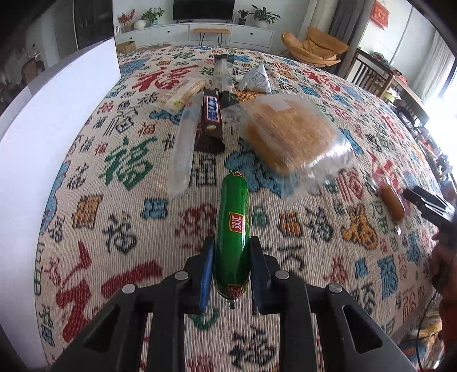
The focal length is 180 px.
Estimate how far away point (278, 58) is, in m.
0.393
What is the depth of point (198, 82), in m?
0.218
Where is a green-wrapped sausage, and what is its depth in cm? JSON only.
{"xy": [232, 233], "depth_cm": 10.7}
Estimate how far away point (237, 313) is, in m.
0.108
